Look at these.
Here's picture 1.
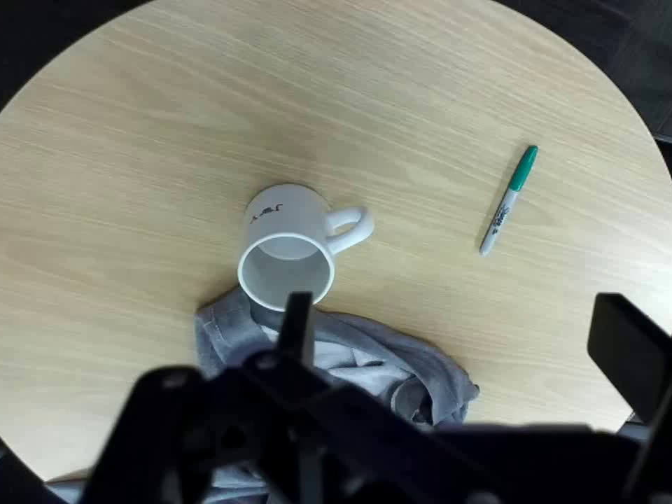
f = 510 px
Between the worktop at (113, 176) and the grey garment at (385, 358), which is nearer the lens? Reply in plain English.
Closer: the worktop
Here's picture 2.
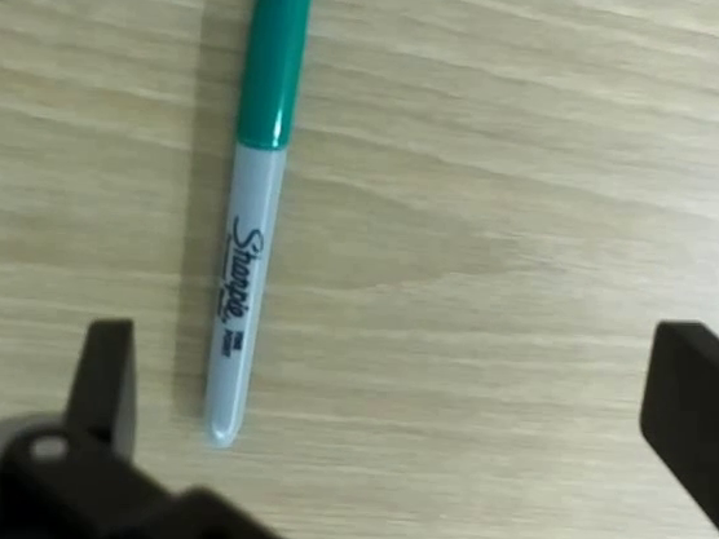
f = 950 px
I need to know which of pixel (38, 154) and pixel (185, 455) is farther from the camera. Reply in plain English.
Pixel (185, 455), I'd say.
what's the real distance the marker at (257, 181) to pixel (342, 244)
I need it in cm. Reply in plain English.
It comes to 3.5 centimetres.
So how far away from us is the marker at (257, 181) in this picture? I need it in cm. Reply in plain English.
Approximately 21.8 centimetres.
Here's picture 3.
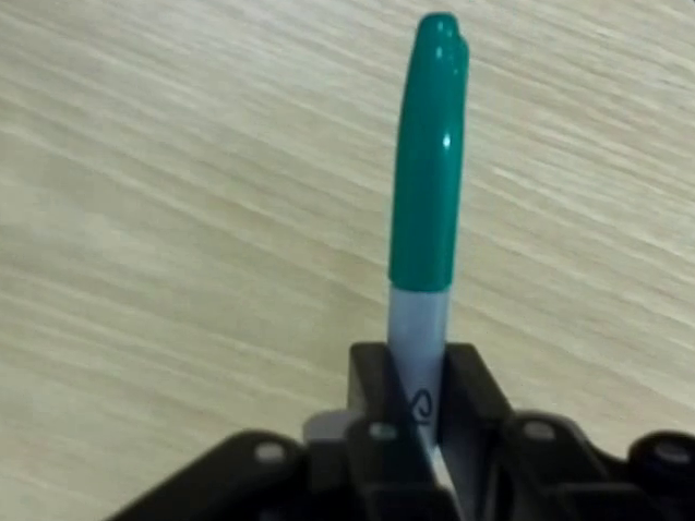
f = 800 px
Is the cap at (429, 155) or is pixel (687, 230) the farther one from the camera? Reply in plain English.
pixel (687, 230)
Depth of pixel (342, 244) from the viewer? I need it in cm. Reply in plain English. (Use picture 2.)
Roughly 24.4 centimetres from the viewpoint.
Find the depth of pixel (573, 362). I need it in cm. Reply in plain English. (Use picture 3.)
Pixel (573, 362) sits about 28.6 centimetres away.
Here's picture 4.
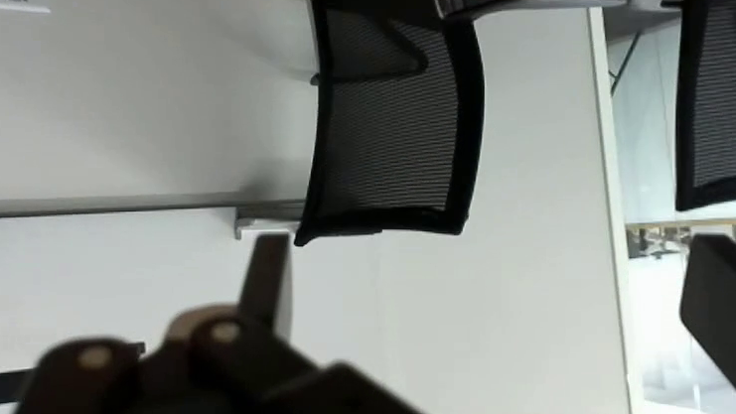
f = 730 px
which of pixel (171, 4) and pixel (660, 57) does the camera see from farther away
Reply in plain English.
Pixel (660, 57), it's more distant.
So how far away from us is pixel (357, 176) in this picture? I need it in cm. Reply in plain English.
Depth: 125.9 centimetres.
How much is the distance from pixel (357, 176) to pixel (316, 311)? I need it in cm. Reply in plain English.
roughly 44.4 centimetres
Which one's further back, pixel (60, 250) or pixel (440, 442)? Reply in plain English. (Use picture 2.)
It would be pixel (440, 442).
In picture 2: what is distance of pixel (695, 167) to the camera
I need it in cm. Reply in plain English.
Close to 26.3 centimetres.
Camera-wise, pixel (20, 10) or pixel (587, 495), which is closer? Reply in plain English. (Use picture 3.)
Pixel (587, 495), I think.
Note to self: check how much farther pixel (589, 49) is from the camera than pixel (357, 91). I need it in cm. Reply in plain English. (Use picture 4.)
By about 72.7 centimetres.
